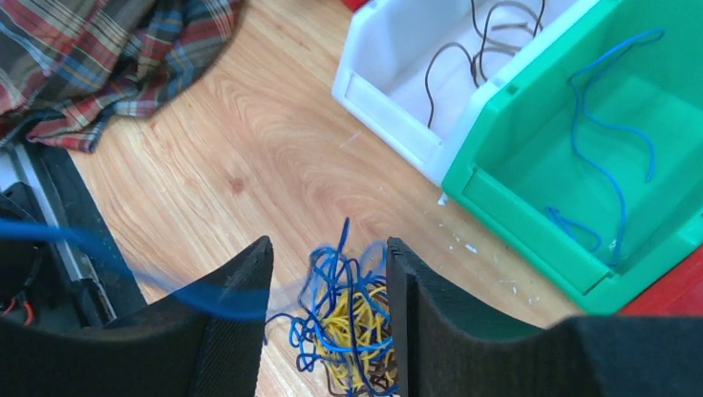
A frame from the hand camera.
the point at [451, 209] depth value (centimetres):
29.9
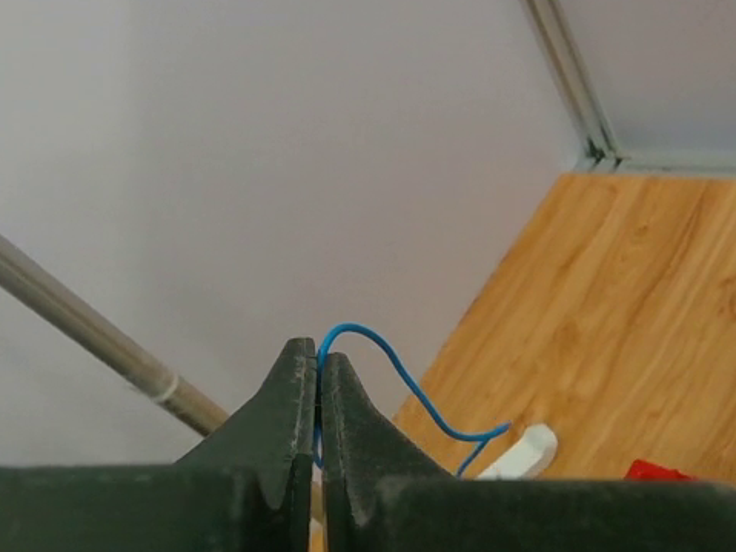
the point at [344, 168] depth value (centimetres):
67.0
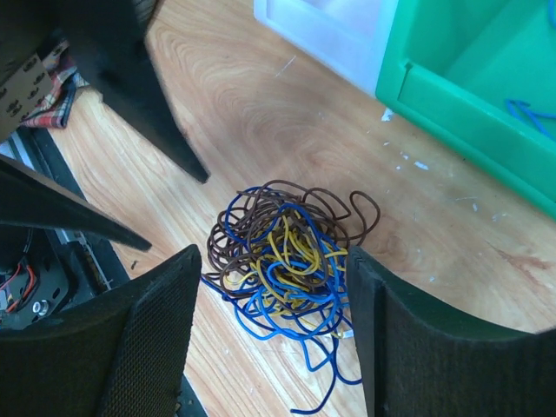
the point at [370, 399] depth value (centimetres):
9.7
